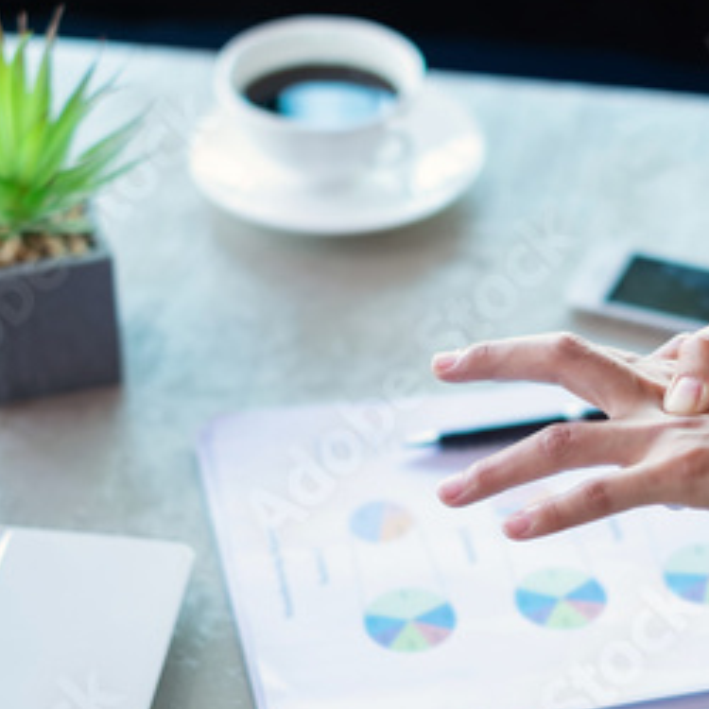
What is the direct line distance between the gray concrete planter at pixel (38, 327) and pixel (97, 682)?

18.9 cm

Could you estimate how far the white coffee cup is from the camera?

120.0 cm

Using depth, how far is the pen at pixel (497, 432) from the white saucer at pixel (350, 199)?

18.3 cm

